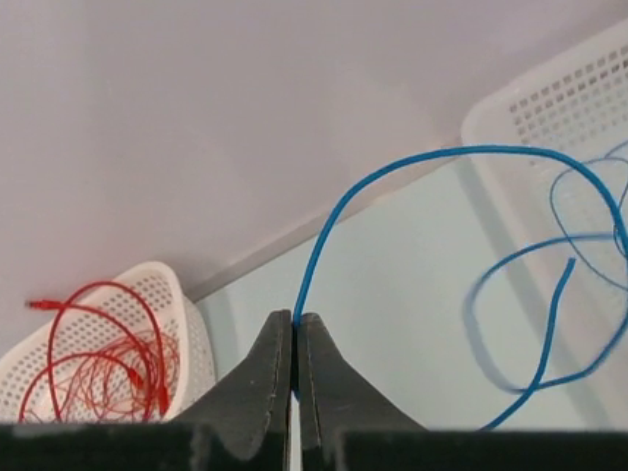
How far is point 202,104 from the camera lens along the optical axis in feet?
1.817

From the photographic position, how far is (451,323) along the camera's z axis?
1.842 feet

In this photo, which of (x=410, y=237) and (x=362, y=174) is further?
(x=362, y=174)

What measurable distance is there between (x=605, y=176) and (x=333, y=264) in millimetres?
295

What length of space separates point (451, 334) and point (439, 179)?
0.184 m

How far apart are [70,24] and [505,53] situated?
417mm

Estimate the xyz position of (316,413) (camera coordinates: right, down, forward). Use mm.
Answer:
(0, 26, 81)

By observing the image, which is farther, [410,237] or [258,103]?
[410,237]

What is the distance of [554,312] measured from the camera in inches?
20.30

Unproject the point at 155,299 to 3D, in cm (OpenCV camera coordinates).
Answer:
(-19.9, 8.0, 71.5)

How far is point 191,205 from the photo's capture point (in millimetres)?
655

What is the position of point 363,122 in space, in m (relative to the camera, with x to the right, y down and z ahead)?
(0.053, -0.121, 0.622)

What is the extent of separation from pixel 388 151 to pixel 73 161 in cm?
34.0

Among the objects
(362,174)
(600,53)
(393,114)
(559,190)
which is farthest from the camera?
(362,174)

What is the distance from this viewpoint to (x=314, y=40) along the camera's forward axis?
531mm

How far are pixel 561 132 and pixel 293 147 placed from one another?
270mm

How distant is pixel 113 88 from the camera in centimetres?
51.6

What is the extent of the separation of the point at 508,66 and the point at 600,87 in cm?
10.7

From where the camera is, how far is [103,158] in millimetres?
572

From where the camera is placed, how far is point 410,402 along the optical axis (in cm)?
54.4

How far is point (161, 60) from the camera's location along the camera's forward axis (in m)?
0.508

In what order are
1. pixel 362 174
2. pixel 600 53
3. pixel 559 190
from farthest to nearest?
pixel 362 174 > pixel 559 190 > pixel 600 53

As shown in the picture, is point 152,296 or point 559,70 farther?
point 152,296
